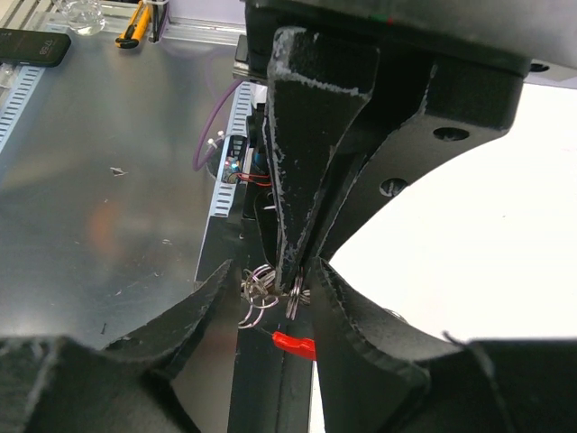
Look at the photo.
the point at [537, 144] z-depth:
25.9 in
depth of the point at [380, 84]:
3.6 in
which nearer the point at [335, 360] vs the point at [143, 139]:
the point at [335, 360]
depth at the point at [501, 82]:
3.3 in
distance from camera to the point at [555, 311]:
20.7 in
the point at [137, 54] depth value:
27.2 in
estimated 3D distance, the point at [143, 139] to the point at [501, 82]:
23.7 in
distance between the point at [380, 84] and the point at [137, 54]:
28.2 in
